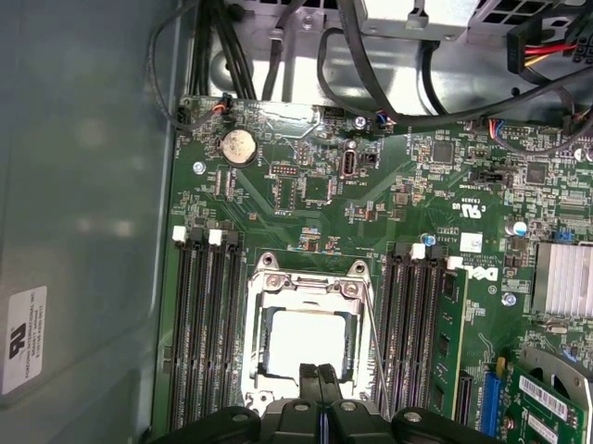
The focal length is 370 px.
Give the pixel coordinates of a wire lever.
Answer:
(373, 343)

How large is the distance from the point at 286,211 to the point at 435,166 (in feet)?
0.308

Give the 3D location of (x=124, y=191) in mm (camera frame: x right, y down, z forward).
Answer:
(-81, -17, 172)

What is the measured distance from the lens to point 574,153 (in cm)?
22.0

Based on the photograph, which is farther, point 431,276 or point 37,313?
point 431,276

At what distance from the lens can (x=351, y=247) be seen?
0.222 metres

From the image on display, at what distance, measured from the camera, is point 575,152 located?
0.722ft

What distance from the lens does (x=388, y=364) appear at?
0.723 feet

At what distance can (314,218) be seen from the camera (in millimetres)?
222

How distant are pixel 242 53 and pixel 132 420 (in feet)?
0.756

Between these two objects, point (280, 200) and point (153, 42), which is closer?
point (153, 42)

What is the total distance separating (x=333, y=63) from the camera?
235 millimetres

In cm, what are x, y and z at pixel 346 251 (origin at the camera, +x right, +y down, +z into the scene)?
(3.0, 1.5, 22.2)

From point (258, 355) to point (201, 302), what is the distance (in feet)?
0.153

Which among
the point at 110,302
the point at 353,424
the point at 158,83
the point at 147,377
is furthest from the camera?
the point at 147,377

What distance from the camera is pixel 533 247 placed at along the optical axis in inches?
8.71

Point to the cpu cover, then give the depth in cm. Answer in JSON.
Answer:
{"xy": [311, 285], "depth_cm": 21.6}

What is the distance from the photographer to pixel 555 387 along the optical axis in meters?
0.174

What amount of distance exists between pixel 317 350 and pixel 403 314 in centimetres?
5.6
